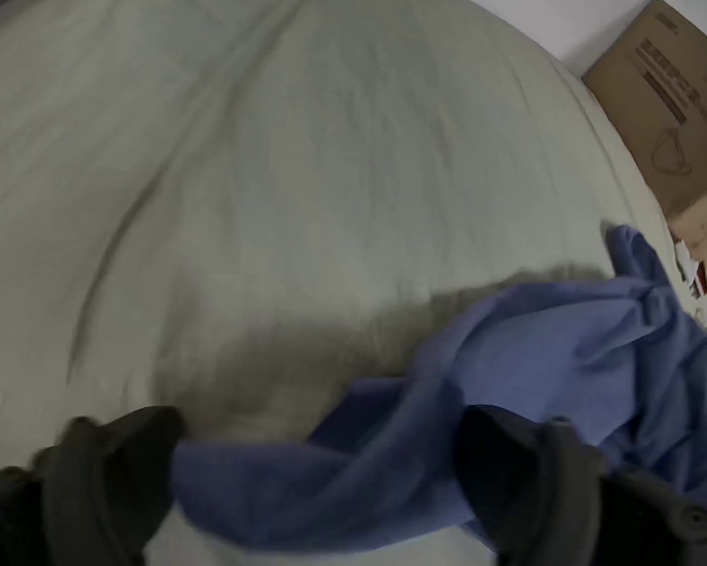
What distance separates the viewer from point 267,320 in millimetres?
97

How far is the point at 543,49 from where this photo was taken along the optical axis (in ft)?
1.81

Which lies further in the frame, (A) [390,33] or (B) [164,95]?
(A) [390,33]

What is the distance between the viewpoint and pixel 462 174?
162 millimetres

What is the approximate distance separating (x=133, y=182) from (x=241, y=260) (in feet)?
0.18

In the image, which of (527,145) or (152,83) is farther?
(527,145)

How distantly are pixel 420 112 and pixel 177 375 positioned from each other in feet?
0.62

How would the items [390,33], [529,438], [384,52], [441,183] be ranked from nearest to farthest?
[529,438], [441,183], [384,52], [390,33]

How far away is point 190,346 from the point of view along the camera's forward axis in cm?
8.5

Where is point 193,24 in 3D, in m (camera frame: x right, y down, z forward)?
(-0.101, -0.174, 0.136)

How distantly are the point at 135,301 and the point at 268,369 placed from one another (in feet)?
0.16

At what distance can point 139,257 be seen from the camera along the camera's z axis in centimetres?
8.7

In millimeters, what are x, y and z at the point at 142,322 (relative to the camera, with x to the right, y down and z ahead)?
(-66, 13, 81)

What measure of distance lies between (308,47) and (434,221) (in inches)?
5.59

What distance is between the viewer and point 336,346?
10.3 centimetres

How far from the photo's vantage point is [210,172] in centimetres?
10.7

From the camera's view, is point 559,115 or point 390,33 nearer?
point 390,33

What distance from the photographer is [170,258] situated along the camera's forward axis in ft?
0.30

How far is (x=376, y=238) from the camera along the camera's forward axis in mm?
124

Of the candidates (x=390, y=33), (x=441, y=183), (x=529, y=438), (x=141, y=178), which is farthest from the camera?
(x=390, y=33)

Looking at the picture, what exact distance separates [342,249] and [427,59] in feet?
0.69

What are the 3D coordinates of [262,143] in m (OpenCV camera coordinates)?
(-0.038, -0.061, 0.120)

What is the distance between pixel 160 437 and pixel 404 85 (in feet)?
0.75
